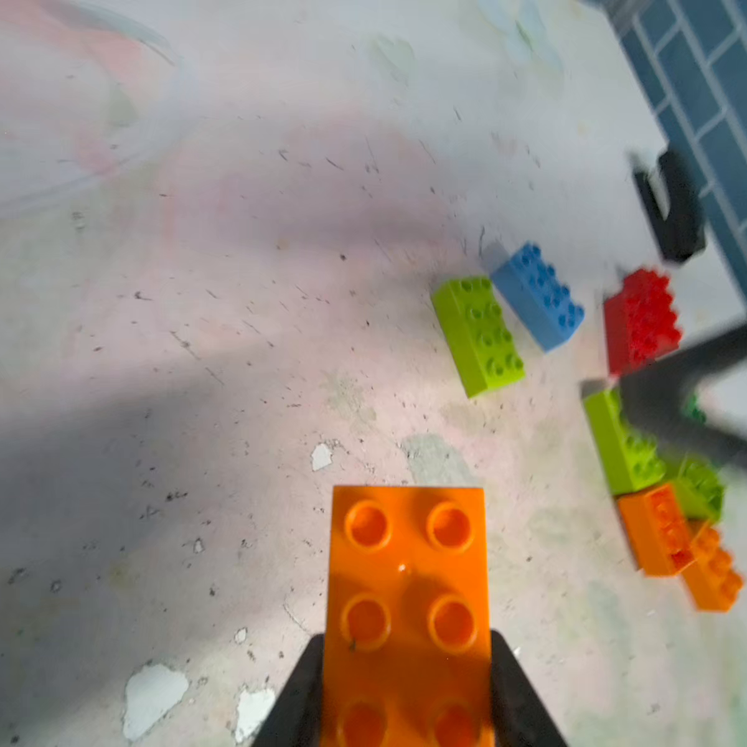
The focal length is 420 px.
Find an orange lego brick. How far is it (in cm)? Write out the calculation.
Position in the image: (406, 582)
Endpoints: (327, 616), (489, 616)
Size in pixels = 489 − 327 = 162 px
Physical size ≈ 3.1 cm
Distance = focal length × physical size / size in pixels = 420 × 3.1 / 162 = 8.0 cm
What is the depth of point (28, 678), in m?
0.131
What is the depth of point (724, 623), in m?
0.317
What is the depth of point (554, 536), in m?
0.252
